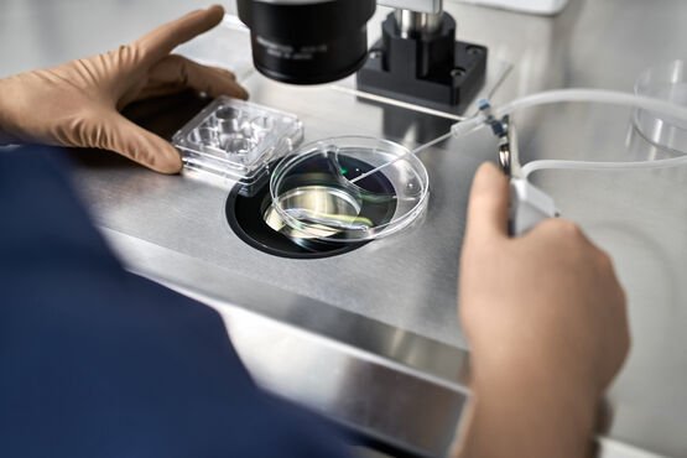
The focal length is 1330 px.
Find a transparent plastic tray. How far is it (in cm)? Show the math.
Location: (238, 140)
Endpoints: (175, 145), (302, 135)
Apparent span = sqrt((302 - 175)^2 + (145 - 135)^2) = 127 px
Real span ≈ 7.7 cm
Depth = focal length * real span / apparent span = 1330 * 7.7 / 127 = 80.6 cm
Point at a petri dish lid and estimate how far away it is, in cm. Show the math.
Location: (344, 199)
Endpoints: (270, 191), (428, 187)
Apparent span = sqrt((428 - 270)^2 + (191 - 187)^2) = 158 px
Real span ≈ 9.2 cm
Depth = focal length * real span / apparent span = 1330 * 9.2 / 158 = 77.4 cm
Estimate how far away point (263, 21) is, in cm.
67.8
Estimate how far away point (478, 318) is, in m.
0.649
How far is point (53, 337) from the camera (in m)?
0.636
